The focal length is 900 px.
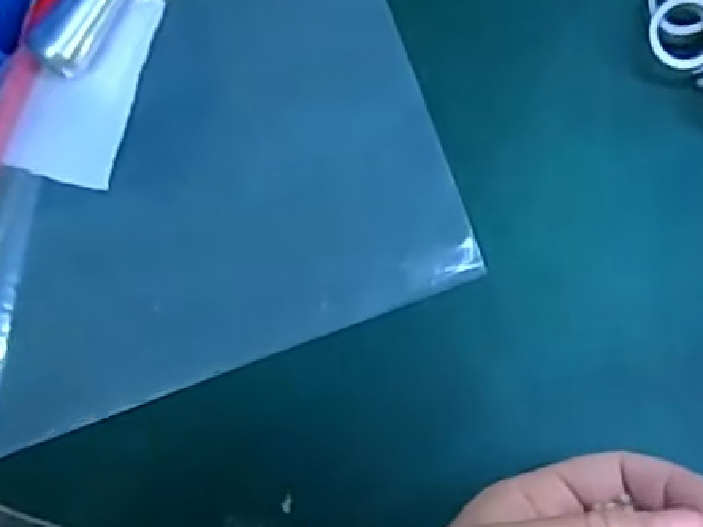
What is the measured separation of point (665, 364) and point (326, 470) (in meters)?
0.126

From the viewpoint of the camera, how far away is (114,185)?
366mm

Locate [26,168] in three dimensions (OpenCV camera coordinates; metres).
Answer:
(-0.121, -0.034, 0.362)

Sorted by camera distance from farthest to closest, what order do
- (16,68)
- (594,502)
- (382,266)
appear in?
(16,68), (382,266), (594,502)

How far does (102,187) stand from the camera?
36.4 centimetres

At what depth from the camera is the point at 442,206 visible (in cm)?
33.7

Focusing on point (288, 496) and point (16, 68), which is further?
point (16, 68)

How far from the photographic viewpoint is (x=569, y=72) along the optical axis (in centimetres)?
34.2

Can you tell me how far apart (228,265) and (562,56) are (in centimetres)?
14.7

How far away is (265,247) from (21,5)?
0.432 ft

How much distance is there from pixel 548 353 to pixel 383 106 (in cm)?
11.3

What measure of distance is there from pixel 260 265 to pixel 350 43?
92mm

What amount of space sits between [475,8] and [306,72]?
0.069 m

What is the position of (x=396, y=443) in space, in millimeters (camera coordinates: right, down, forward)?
(16, 65, 320)

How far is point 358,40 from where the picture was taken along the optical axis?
1.191 ft

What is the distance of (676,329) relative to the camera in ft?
1.020

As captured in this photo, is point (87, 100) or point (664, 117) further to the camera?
point (87, 100)

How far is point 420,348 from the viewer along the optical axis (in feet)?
1.068

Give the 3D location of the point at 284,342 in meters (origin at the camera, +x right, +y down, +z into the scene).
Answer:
(-0.024, 0.030, 0.339)

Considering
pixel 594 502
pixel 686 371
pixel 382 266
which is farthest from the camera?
pixel 382 266

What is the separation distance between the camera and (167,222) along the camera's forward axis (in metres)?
0.360

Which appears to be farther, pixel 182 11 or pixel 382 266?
pixel 182 11

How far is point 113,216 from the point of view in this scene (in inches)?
14.20
